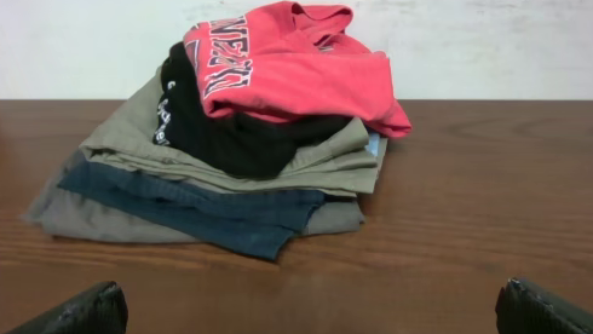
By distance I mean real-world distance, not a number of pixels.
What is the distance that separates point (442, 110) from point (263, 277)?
383 millimetres

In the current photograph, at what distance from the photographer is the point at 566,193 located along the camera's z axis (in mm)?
391

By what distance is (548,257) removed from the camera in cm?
32.0

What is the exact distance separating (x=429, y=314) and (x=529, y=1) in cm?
45.1

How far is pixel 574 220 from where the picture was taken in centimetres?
35.5

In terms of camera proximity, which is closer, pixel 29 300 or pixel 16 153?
pixel 29 300

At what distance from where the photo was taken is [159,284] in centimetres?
31.3

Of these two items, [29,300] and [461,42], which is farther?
[461,42]

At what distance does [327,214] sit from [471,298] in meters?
0.131

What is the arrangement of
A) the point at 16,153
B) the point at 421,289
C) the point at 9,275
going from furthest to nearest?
the point at 16,153
the point at 9,275
the point at 421,289

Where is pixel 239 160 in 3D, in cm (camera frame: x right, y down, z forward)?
(-5.0, -0.6, 34.9)

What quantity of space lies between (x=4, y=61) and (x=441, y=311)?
0.694m

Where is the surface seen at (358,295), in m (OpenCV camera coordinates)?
(0.047, 0.097, 0.296)

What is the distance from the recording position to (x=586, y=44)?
1.735 ft

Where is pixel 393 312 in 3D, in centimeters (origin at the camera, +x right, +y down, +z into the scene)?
(7.1, 10.6, 28.3)

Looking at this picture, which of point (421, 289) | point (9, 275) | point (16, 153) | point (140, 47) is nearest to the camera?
point (421, 289)

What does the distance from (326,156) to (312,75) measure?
77 mm

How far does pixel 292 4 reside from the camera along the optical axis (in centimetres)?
44.7

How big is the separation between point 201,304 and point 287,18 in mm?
314

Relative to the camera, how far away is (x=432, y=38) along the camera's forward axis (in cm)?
54.0

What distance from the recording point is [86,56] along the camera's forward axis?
597 millimetres

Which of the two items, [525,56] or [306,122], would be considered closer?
[306,122]

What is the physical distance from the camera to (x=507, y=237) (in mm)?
340
